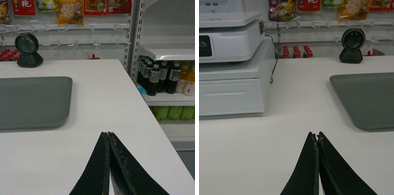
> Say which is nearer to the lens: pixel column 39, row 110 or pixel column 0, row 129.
pixel column 0, row 129
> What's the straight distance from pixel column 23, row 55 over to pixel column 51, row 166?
554 mm
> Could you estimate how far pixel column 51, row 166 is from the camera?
265 mm
